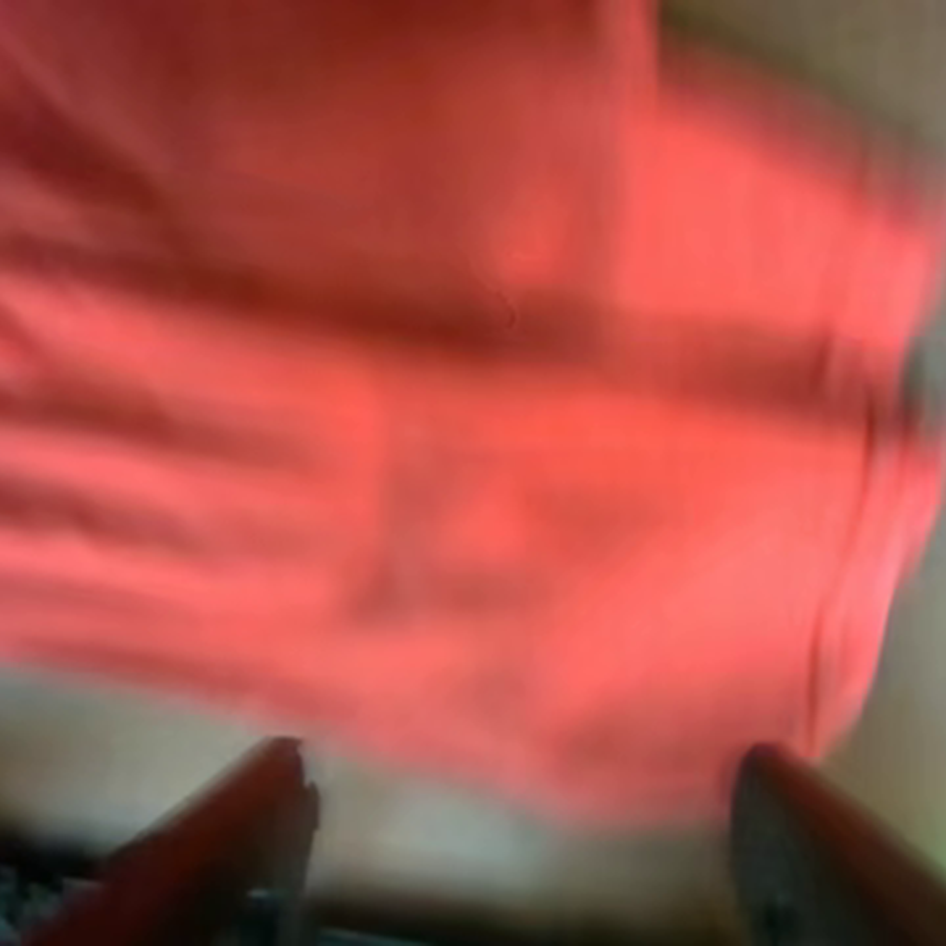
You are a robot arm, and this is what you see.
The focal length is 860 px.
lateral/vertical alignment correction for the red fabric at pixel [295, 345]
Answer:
4.8 centimeters to the left / 2.0 centimeters up
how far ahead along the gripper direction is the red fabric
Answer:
10.5 centimeters
